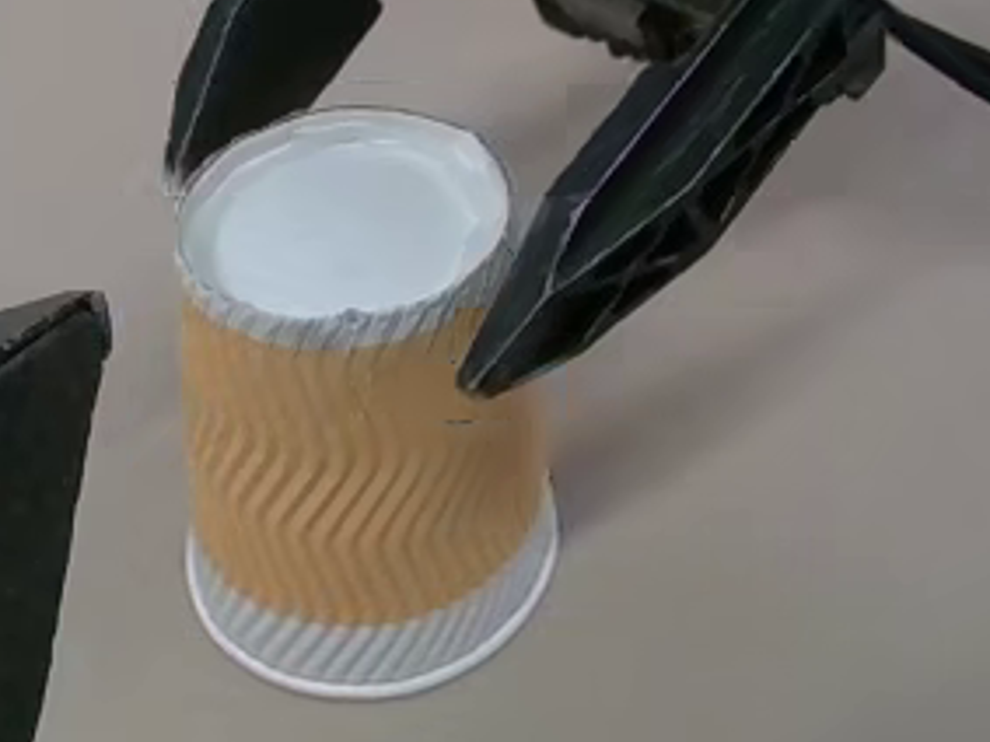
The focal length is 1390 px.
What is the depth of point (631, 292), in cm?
20.1
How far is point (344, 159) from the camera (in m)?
0.21
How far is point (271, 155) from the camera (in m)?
0.21
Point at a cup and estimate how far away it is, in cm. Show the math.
Pixel: (358, 407)
Edges: (185, 409), (538, 397)
Size in the image = √((538 - 185)² + (409 - 397)²) = 353 px
Real size ≈ 5.3 cm
Distance = focal length · real size / size in the image = 1390 · 5.3 / 353 = 20.9 cm
